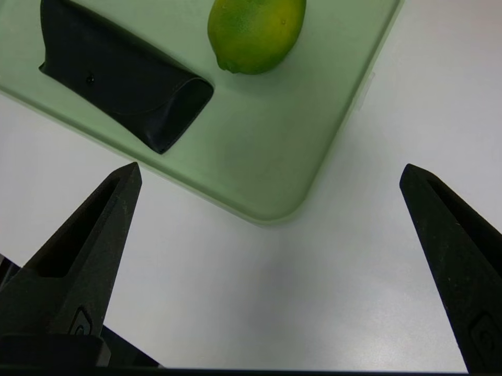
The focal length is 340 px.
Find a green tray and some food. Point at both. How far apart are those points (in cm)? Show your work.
Green tray: at (245, 157), depth ≈ 27.5 cm
Food: at (254, 26), depth ≈ 22.3 cm
Gap across the image ≈ 8.1 cm
Depth gap = 27.5 - 22.3 = 5.2 cm
Straight-line distance = sqrt(gap across the image^2 + depth gap^2) = sqrt(8.1^2 + 5.2^2) = 9.6 cm
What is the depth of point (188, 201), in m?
0.285
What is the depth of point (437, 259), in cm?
8.9
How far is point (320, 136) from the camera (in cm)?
26.2
